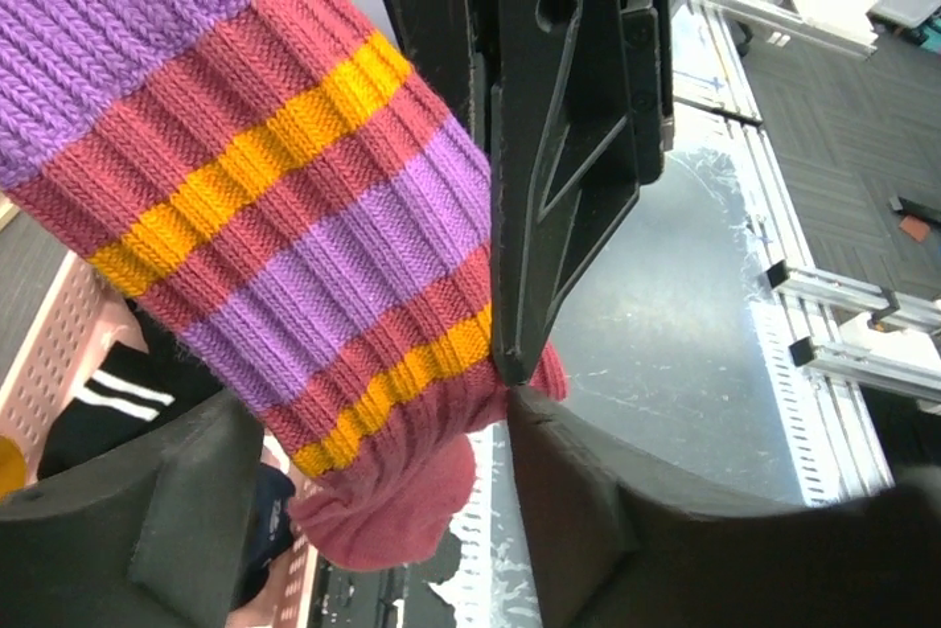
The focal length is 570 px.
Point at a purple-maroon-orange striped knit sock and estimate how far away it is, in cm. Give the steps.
Location: (220, 138)
Endpoints: (120, 289), (376, 32)
Apparent size = √((376 - 120)² + (289 - 32)²) = 363 px
Physical size ≈ 6.9 cm
Distance from the camera = focal length · physical size / apparent size = 570 · 6.9 / 363 = 10.8 cm
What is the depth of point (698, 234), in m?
0.733
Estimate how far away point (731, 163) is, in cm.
84.1
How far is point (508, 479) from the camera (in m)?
0.495
